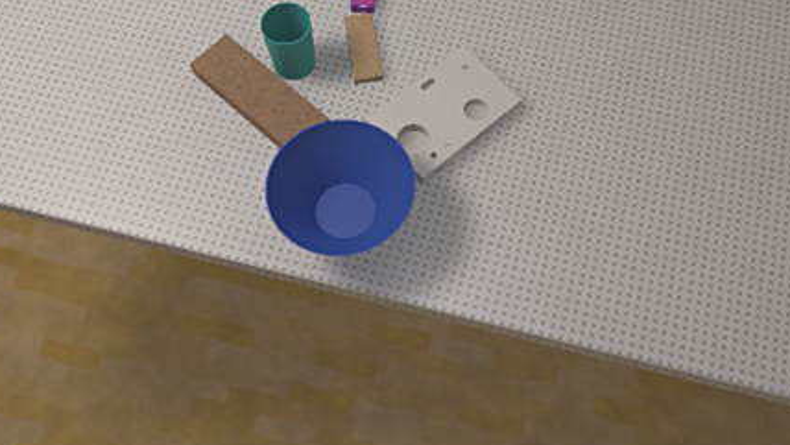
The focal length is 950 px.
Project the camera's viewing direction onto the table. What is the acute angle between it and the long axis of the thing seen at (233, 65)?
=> Around 43°
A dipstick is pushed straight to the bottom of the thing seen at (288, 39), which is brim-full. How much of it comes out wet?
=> Around 0.077 meters
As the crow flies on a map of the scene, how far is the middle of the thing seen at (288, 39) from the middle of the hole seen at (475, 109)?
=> Around 0.231 meters
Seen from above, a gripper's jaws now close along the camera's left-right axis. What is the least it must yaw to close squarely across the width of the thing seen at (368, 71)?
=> Around 5°
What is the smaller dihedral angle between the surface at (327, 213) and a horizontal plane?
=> Around 1°
